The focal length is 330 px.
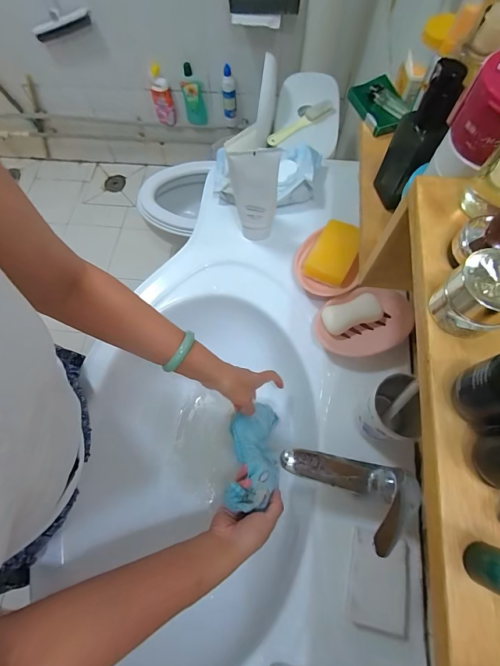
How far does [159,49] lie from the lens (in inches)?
50.41

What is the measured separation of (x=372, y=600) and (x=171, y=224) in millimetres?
1154

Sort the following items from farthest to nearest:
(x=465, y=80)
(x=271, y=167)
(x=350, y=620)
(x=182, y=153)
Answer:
(x=182, y=153) → (x=271, y=167) → (x=350, y=620) → (x=465, y=80)

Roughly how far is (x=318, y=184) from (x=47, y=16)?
53.19 inches

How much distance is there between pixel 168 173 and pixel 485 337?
50.94 inches

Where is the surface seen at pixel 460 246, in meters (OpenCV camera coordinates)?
(0.143, -0.059, 0.233)

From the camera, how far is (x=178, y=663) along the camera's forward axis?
418 mm

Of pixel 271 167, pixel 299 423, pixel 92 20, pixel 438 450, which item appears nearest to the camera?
pixel 438 450

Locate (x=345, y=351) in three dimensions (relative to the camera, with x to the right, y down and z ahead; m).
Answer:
(0.144, 0.029, 0.511)

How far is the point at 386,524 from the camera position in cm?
32.8

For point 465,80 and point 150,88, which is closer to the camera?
point 465,80

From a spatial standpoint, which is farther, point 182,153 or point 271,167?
point 182,153

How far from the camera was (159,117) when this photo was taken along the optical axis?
1510 mm

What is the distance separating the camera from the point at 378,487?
0.39 meters

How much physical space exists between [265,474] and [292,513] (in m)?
0.09

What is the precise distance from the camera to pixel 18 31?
127.1 centimetres

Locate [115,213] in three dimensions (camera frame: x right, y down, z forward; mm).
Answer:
(-707, -625, 1719)

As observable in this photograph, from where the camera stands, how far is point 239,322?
618 mm

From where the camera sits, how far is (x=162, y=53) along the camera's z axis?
4.246 ft

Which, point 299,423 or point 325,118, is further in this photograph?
point 325,118

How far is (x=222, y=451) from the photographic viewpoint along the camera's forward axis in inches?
23.81

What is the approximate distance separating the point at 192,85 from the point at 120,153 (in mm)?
577

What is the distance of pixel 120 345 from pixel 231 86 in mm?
1366
